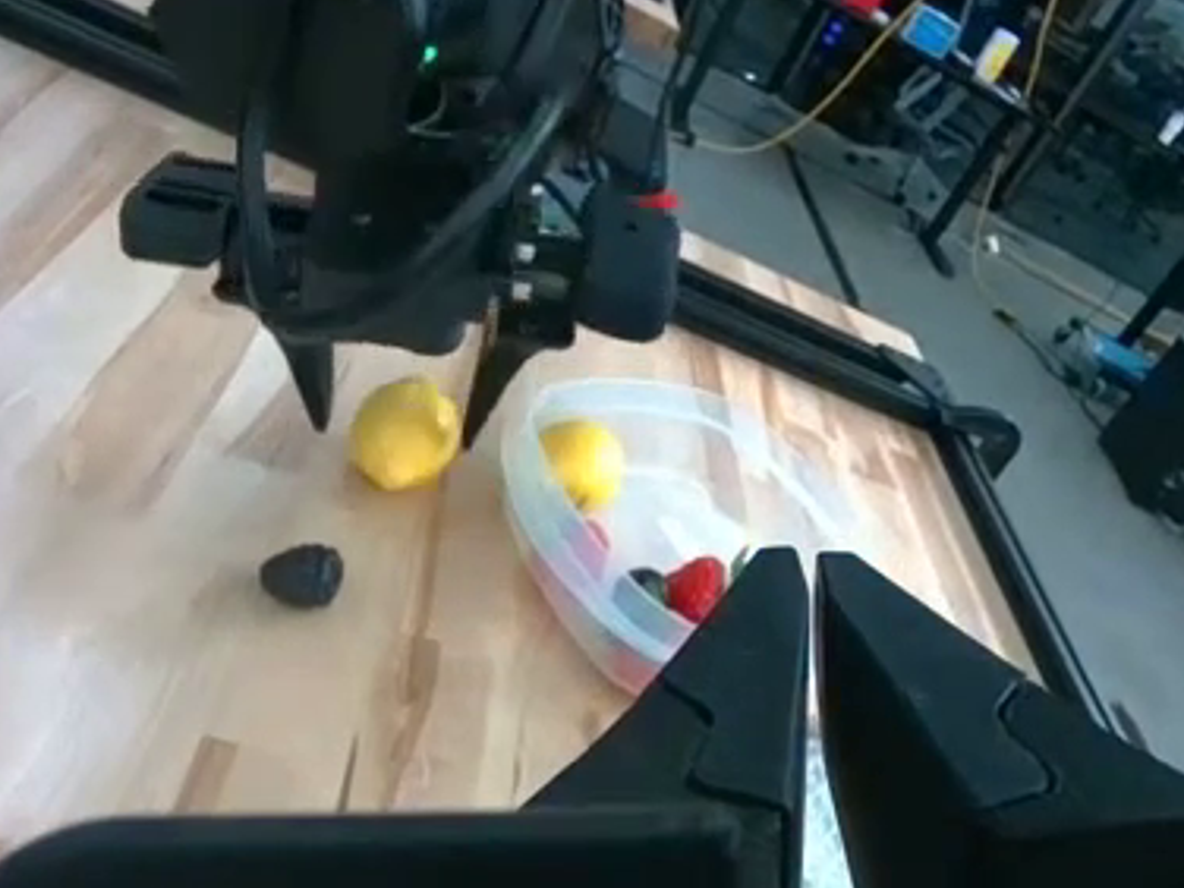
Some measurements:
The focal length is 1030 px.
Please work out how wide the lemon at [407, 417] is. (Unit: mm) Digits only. 42
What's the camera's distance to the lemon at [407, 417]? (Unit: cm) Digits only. 41.3
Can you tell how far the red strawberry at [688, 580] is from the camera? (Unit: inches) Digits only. 17.1
